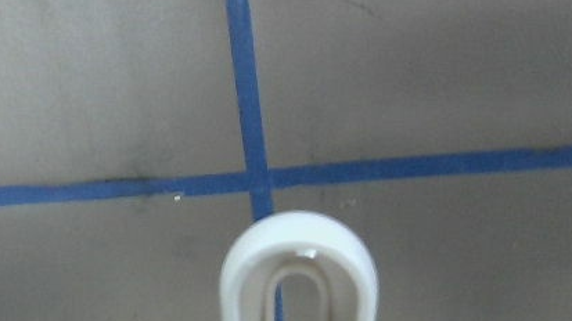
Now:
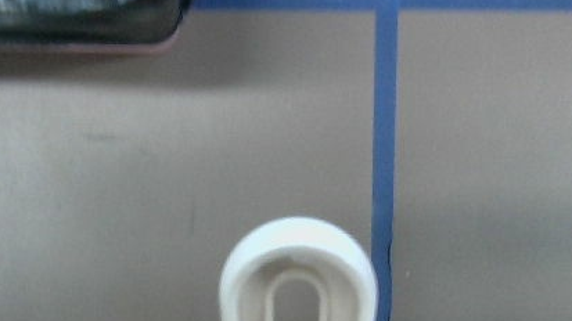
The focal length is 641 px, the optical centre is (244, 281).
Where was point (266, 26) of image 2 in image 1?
out of view
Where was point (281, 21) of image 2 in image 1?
out of view
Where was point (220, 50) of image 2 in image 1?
out of view
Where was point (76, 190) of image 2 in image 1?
out of view
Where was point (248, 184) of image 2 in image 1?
out of view
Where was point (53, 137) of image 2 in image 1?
out of view
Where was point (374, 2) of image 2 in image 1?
out of view
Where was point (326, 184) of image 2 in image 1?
out of view
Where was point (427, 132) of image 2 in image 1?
out of view
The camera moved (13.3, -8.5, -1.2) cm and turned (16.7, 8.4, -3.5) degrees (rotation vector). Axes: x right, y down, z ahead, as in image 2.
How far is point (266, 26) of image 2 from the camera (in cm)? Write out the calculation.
Match in image 1: out of view, so can't triangulate
Depth by eye: about 29.4 cm
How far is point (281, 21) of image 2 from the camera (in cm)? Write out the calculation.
Match in image 1: out of view, so can't triangulate
Depth by eye: about 29.4 cm
